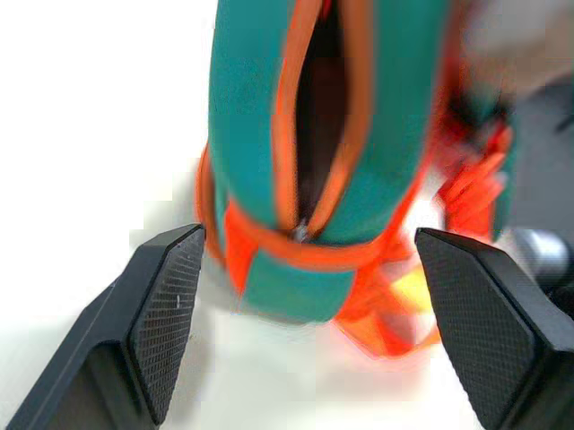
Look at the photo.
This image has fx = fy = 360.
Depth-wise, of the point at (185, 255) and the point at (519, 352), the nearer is the point at (519, 352).
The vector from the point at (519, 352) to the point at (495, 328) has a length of 6 mm.
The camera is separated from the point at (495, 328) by 67 mm.
